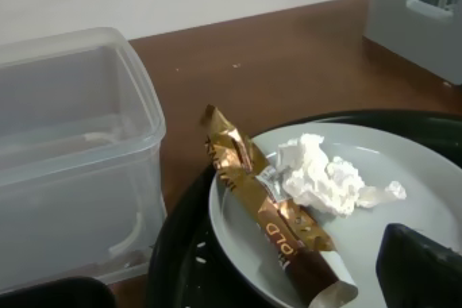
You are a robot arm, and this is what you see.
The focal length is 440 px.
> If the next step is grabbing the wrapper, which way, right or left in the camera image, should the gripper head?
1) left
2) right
2)
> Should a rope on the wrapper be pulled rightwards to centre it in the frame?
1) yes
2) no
2)
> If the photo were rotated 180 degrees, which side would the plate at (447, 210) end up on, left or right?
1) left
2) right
1)
